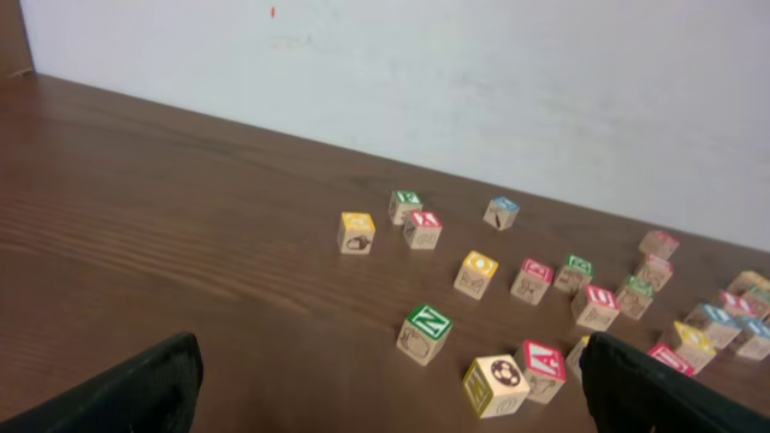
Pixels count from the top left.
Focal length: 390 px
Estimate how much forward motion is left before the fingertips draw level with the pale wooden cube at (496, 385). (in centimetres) 11 cm.
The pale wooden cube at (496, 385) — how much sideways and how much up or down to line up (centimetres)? Right by 7 cm; down by 14 cm.
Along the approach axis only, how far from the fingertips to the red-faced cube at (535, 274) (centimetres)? 25 cm.
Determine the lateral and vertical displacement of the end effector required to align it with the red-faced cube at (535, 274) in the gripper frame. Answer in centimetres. Right by 15 cm; down by 15 cm.
